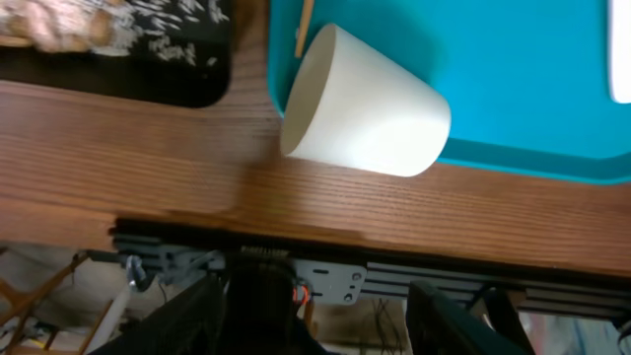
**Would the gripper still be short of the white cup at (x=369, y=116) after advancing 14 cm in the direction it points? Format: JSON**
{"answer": false}

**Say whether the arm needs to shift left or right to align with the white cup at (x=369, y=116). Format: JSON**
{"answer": "right"}

